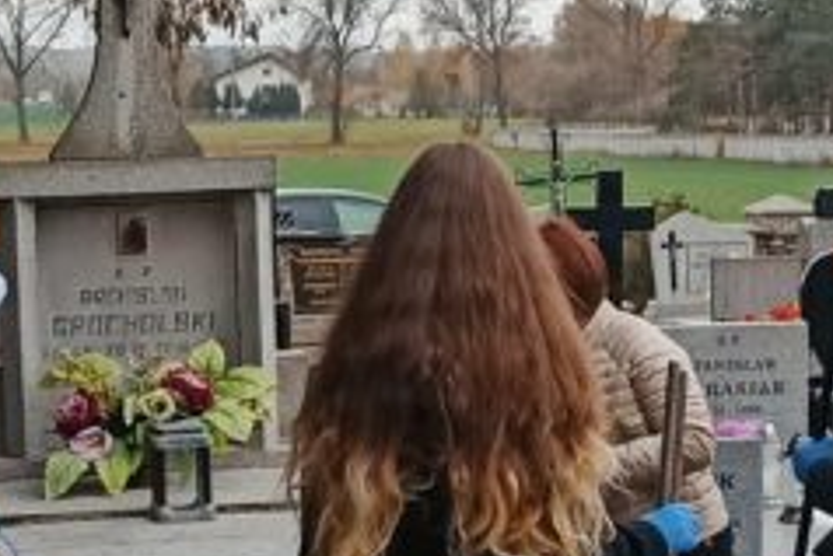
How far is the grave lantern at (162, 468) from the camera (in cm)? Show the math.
Edge pixels: (180, 420), (180, 521)
Physical size ≈ 31.9 cm
Size in pixels = 521 - 420 = 101 px
Focal length ≈ 2460 px
Depth = focal length * physical size / size in pixels = 2460 * 31.9 / 101 = 777.0 cm
